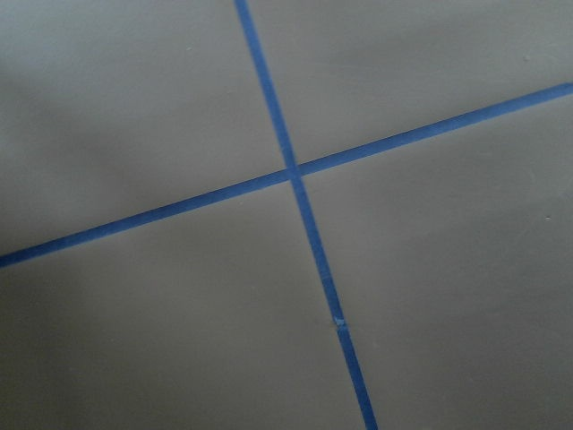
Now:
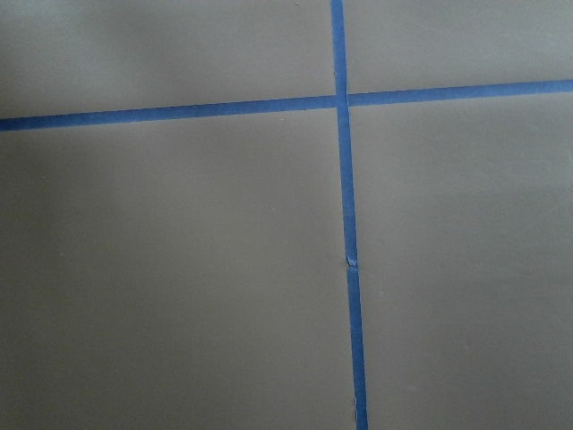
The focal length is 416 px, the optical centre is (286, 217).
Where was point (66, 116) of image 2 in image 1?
[45, 244]
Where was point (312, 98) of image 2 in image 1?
[265, 177]
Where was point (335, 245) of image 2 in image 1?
[319, 309]
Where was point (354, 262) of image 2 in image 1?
[342, 321]
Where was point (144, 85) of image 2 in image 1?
[108, 200]
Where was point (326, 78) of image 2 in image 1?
[273, 154]
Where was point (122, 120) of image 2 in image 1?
[95, 237]
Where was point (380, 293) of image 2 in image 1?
[373, 345]
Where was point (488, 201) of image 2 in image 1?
[458, 235]
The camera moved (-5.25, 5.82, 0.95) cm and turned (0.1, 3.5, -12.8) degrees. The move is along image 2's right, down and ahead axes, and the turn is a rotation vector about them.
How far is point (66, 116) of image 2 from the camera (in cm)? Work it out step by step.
Same point in image 1: (45, 244)
Lens distortion: small
Without the rotation = (45, 244) rotated by (-0.1, -3.5, 12.8) degrees = (10, 187)
Disparity in y = 187 - 116 = 71 px
Pixels from centre = 187 - 217 = -30 px
Depth = (focal length * move down - pixels from centre * move ahead) / disparity = (416 * 5.82 - (-30) * 0.95) / 71 = (2421.12 - (-28.5)) / 71 = 2449.62 / 71 = 34.5 cm
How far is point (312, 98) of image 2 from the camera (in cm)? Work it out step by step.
Same point in image 1: (265, 177)
Lens distortion: small
Without the rotation = (265, 177) rotated by (-0.1, -3.5, 12.8) degrees = (249, 171)
Disparity in y = 171 - 98 = 73 px
Pixels from centre = 171 - 217 = -46 px
Depth = (focal length * move down - pixels from centre * move ahead) / disparity = (416 * 5.82 - (-46) * 0.95) / 73 = (2421.12 - (-43.7)) / 73 = 2464.82 / 73 = 33.8 cm
